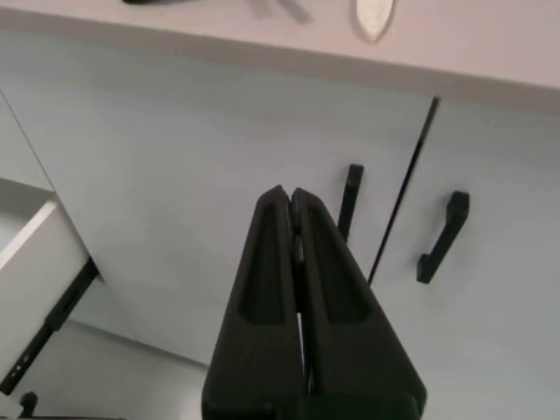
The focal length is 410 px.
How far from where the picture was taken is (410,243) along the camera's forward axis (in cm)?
38.8

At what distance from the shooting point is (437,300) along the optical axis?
446 millimetres

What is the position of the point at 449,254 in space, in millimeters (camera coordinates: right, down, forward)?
(158, 43, 385)

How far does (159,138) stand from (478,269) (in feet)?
1.064

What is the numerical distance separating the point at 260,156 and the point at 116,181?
0.188m

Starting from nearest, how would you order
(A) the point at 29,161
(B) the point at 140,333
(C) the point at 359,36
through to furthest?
(C) the point at 359,36, (A) the point at 29,161, (B) the point at 140,333

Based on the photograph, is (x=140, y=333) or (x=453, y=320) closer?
(x=453, y=320)

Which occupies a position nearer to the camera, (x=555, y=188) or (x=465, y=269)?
(x=555, y=188)

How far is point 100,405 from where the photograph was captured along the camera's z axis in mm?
811

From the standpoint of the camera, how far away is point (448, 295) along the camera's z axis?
43.5 centimetres

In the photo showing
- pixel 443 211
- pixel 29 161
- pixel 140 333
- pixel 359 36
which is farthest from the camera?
pixel 140 333

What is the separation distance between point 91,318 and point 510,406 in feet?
2.530

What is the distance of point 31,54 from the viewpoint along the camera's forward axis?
327 mm

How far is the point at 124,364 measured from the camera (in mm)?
862

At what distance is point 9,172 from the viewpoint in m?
0.490

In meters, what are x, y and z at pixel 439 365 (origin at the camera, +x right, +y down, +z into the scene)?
(0.216, 0.212, 0.553)

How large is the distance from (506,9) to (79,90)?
34.2 centimetres

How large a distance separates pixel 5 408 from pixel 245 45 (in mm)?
562

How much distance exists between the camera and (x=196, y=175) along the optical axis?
39.1 centimetres

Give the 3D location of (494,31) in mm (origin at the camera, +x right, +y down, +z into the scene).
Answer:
(141, -117, 270)

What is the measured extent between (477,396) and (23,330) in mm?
647

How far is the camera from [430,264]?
1.206ft
